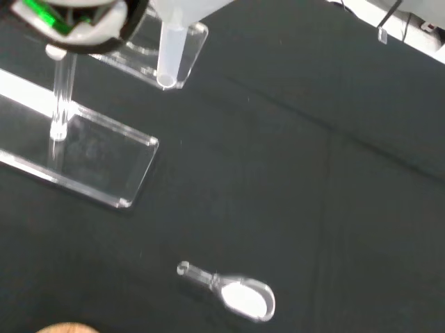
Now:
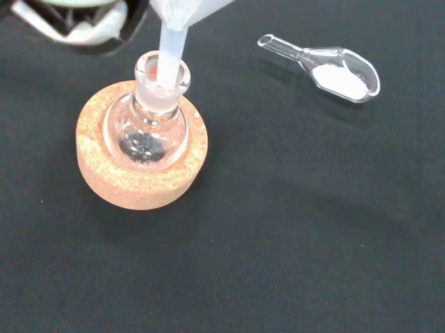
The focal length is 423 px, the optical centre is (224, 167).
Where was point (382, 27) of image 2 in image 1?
[289, 242]
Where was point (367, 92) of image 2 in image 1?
[266, 312]
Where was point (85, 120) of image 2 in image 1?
out of view
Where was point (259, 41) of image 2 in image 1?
[178, 269]
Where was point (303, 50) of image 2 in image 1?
[213, 276]
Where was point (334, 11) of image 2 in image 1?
[249, 229]
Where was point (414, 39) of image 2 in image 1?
[315, 252]
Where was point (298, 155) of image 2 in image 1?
out of view
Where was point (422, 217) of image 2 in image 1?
out of view
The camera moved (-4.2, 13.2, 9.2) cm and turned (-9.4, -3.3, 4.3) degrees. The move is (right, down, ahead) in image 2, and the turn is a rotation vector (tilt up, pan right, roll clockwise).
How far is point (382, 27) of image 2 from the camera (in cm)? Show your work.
In image 1: (289, 242)
Lens distortion: small
With the camera's turn undone = (289, 242) rotated by (9.4, 3.3, -4.3) degrees = (316, 166)
Disparity in y = 166 - 27 = 139 px
Pixels from centre = 166 - 167 = -1 px
Depth = (focal length * move down - pixels from centre * move ahead) / disparity = (423 * 13.2 - (-1) * 9.2) / 139 = (5583.6 - (-9.2)) / 139 = 5592.8 / 139 = 40.2 cm
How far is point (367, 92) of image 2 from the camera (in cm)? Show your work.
In image 1: (266, 312)
Lens distortion: small
With the camera's turn undone = (266, 312) rotated by (9.4, 3.3, -4.3) degrees = (296, 235)
Disparity in y = 235 - 92 = 143 px
Pixels from centre = 235 - 167 = 68 px
Depth = (focal length * move down - pixels from centre * move ahead) / disparity = (423 * 13.2 - 68 * 9.2) / 143 = (5583.6 - 625.6) / 143 = 4958 / 143 = 34.7 cm
